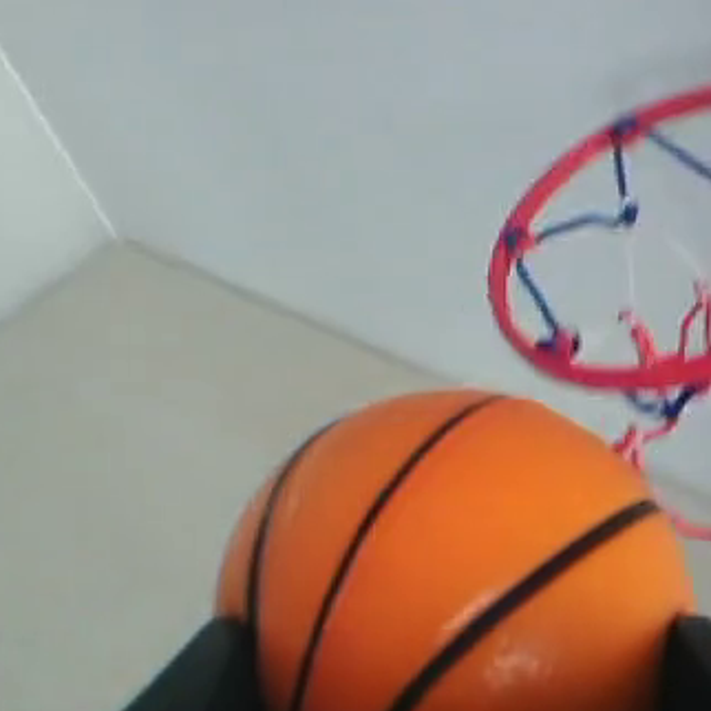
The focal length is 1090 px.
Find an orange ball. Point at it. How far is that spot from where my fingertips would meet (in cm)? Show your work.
Where the fingertips would meet: pixel (455, 696), depth ≈ 12.0 cm
Orange ball: pixel (455, 575), depth ≈ 10.5 cm
Forward = object depth - fingertip depth = 10.5 - 12.0 = -1.5 cm
Right of the fingertips ≈ 0.0 cm
Down from the fingertips ≈ -1.6 cm
Distance = sqrt(forward^2 + right^2 + down^2) = sqrt((-1.5)^2 + 0.0^2 + (-1.6)^2) = 2.2 cm
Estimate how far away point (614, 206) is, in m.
0.390
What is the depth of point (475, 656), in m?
0.103
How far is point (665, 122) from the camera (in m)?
0.336
